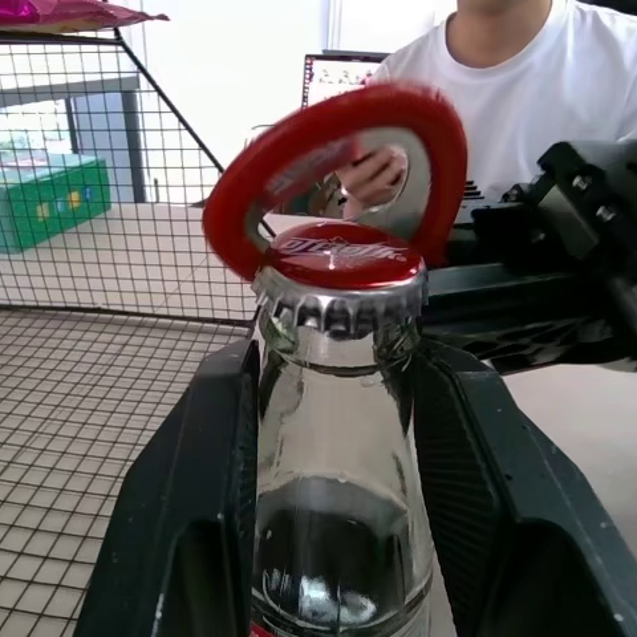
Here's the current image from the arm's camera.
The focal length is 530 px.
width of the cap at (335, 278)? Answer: 2.5 centimetres
